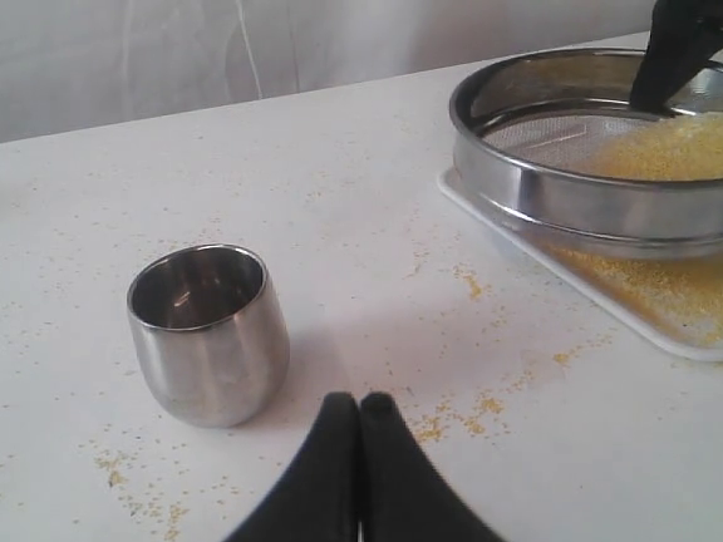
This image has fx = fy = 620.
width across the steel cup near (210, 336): 6.9 cm
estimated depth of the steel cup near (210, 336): 26.5 cm
